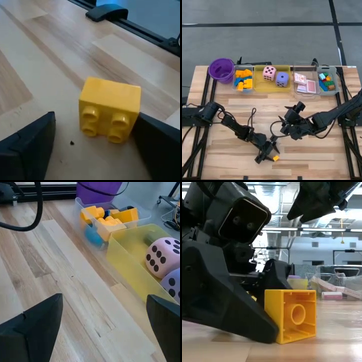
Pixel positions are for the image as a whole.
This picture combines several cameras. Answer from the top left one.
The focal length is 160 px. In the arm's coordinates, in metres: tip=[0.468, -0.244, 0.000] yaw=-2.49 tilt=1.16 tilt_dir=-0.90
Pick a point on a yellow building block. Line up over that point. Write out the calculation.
Yellow building block: at (110, 108)
Where the gripper would land: (96, 119)
Error right in the picture ≈ 0.005 m
Error up in the picture ≈ -0.013 m, after correcting for the viewing angle (in raw pixels, the point is above the landing spot)
Picture right, in the arm's axes = (cos(yaw), sin(yaw)) = (cos(-2.49), sin(-2.49)) = (-0.795, -0.606)
Picture up, in the arm's axes = (-sin(yaw), cos(yaw)) = (0.606, -0.795)
Move = error right · picture right + error up · picture up = 0.005 · (-0.795, -0.606) + (-0.013) · (0.606, -0.795) = (-0.012, 0.007) m
Target = tip + move = (0.468, -0.244) + (-0.012, 0.007) = (0.456, -0.237) m
Distance to move = √((-0.012)² + 0.007²) = 0.014 m
Lined up before the move (within 0.02 m)? 0.014 < 0.02, so yes
